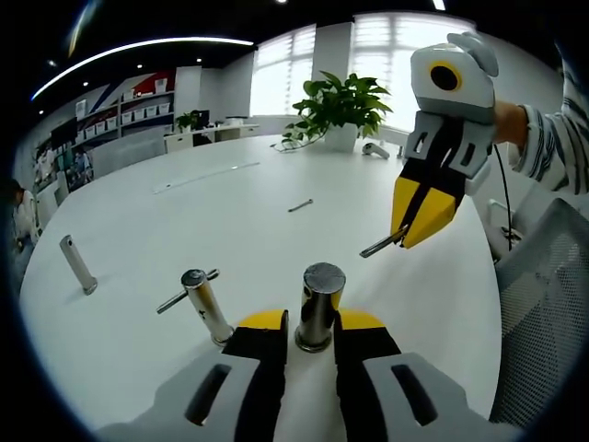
The spot at pixel 299,98 or the spot at pixel 395,217: which one is farther away from the camera? The spot at pixel 299,98.
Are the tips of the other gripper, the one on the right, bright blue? No, they are yellow and black.
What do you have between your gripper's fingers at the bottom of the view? A shiny metal cylinder is between my gripper's fingers.
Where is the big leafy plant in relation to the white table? The big leafy plant is in a pot on the far side of the white table.
Which is farther out, the spot at pixel 392,344 or the spot at pixel 165,206? The spot at pixel 165,206.
Please tell me the depth of the potted plant at 339,109 as seen from the camera. 0.639 meters.
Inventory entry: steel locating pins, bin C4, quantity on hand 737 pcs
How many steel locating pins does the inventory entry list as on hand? 737 pcs
